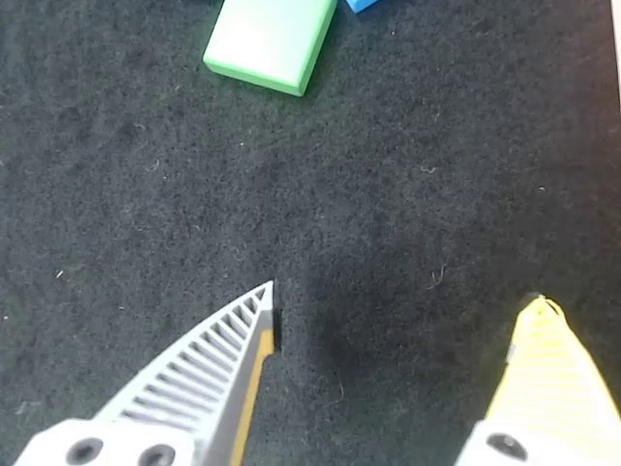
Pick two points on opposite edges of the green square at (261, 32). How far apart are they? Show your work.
True span ~ 3.6 cm
Endpoints: (217, 19), (321, 50)
Span in pixels = sqrt((321 - 217)**2 + (50 - 19)**2) = 109 px
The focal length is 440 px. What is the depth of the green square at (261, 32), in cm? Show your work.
Distance from the camera = focal length * true span / span in pixels = 440 * 3.6 / 109 = 14.5 cm
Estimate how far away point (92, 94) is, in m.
0.163
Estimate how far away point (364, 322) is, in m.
0.134
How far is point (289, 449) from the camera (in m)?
0.134
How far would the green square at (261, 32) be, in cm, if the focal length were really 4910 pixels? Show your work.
Distance from the camera = focal length * true span / span in pixels = 4910 * 3.6 / 109 = 162.2 cm
